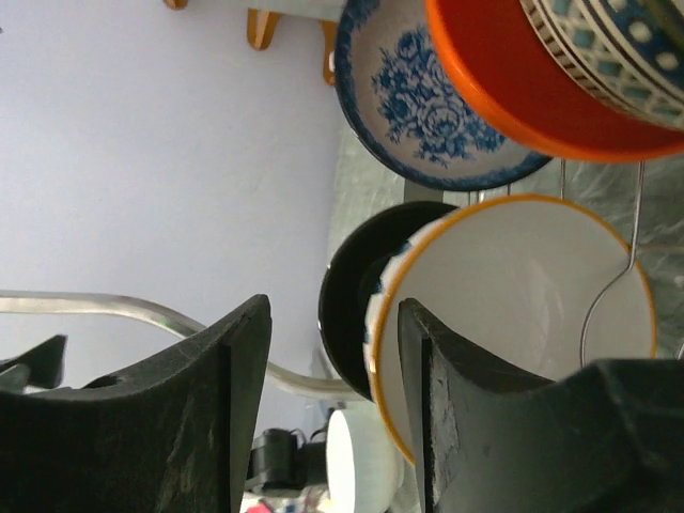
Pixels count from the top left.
> Please report the distance between the lens and the spot at pixel <41, 235>. (Unit: cm) Digits only.
73.1
> Please report the distance between the lens and the spot at pixel <562, 241>. (Unit: cm) Digits only.
15.8
> Please report the distance between the lens and the spot at pixel <597, 239>. (Unit: cm) Digits only.
15.8
> Please report the distance between the lens and the spot at pixel <283, 346>. (Unit: cm) Digits only.
89.8
> Please report the distance between the lens and the spot at pixel <498, 202>. (Unit: cm) Digits only.
15.1
